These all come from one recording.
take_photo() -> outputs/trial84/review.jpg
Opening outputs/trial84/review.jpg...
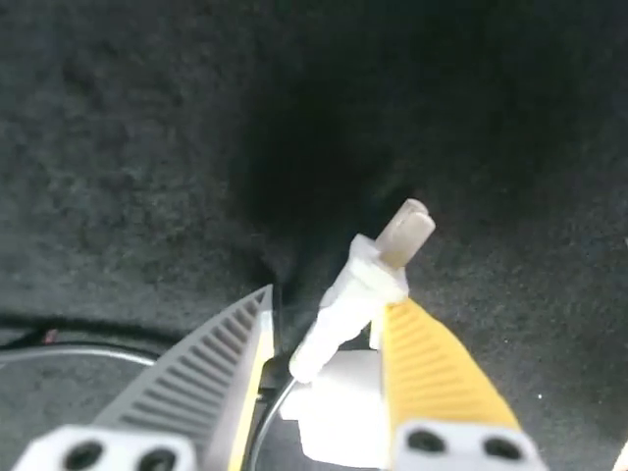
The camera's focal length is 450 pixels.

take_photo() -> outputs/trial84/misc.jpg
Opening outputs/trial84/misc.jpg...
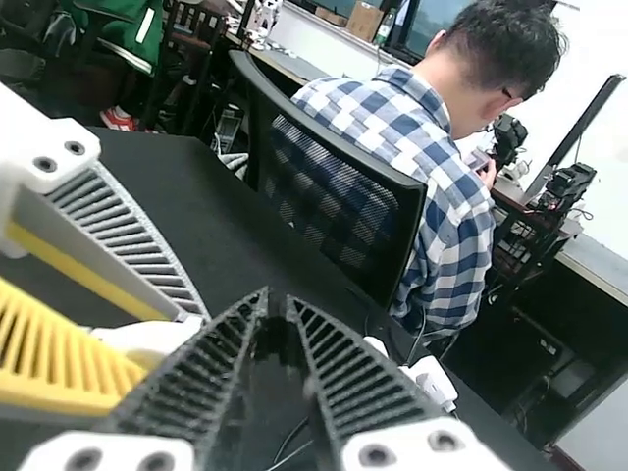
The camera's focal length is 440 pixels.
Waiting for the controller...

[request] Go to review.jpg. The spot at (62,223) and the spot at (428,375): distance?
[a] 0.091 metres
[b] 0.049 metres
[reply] a
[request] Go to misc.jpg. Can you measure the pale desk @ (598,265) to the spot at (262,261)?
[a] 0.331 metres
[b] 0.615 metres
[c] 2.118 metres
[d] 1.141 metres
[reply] d
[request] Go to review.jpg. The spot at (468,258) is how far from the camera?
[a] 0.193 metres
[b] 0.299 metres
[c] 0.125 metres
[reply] c
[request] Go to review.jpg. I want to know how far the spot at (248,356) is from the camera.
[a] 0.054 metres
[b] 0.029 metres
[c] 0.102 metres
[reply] c
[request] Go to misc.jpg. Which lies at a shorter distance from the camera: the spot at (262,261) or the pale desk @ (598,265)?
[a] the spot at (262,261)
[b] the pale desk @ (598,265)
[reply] a
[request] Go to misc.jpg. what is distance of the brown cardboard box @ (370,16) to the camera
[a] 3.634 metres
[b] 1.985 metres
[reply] b
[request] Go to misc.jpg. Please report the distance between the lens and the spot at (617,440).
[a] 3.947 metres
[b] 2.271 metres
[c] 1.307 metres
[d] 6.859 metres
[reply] c
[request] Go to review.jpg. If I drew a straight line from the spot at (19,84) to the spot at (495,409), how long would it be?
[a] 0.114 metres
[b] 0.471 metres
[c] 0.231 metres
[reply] a
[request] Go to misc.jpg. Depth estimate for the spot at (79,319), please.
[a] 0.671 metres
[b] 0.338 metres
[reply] b
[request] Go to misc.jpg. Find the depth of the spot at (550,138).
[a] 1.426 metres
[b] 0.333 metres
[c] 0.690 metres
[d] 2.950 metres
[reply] a
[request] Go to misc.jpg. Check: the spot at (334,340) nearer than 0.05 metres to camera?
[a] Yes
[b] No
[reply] b
